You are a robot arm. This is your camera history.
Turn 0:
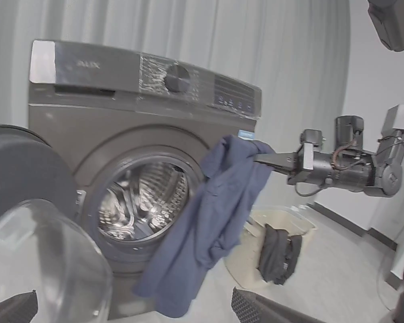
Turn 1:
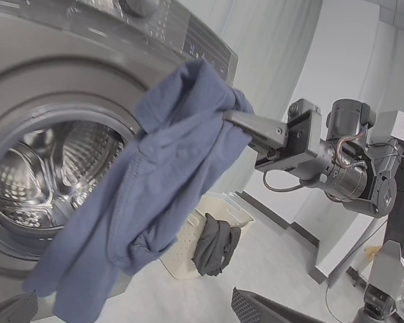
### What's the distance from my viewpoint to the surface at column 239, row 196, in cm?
271.9 cm.

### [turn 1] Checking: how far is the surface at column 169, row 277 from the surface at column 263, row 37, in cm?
175.5 cm.

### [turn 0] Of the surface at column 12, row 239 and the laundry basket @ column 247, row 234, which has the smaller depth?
The surface at column 12, row 239.

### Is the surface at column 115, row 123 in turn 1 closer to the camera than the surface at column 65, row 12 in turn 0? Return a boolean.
True

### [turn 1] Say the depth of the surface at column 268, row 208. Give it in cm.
258.7 cm.

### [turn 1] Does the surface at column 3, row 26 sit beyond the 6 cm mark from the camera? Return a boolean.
True

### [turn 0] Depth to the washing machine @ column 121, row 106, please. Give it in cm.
39.8 cm.

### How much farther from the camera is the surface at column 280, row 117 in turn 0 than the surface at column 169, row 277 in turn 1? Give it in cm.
80.0 cm.

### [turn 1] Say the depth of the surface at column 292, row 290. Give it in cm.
130.5 cm.

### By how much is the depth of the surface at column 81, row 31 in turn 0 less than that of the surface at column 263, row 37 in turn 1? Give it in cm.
85.1 cm.

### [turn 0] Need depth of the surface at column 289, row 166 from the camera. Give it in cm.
36.3 cm.

